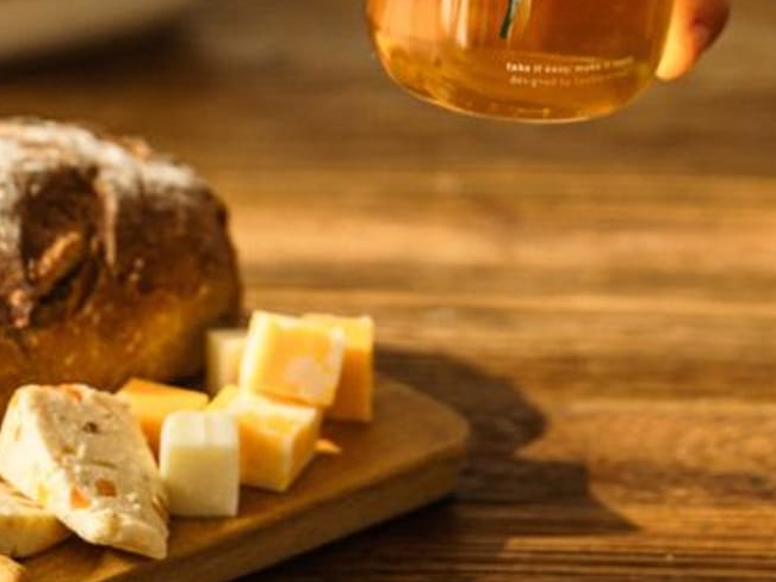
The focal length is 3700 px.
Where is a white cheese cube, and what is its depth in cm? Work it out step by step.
Position in the image: (85, 465)
Endpoints: (11, 396), (167, 544)
Apparent size = √((167 − 11)² + (544 − 396)²) = 215 px
Real size ≈ 5.0 cm
Depth = focal length × real size ÷ apparent size = 3700 × 5.0 ÷ 215 = 86.0 cm
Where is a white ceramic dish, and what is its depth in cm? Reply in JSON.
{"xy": [5, 4], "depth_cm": 116.7}
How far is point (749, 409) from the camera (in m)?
0.951
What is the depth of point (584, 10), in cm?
85.1
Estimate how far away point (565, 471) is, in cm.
92.1
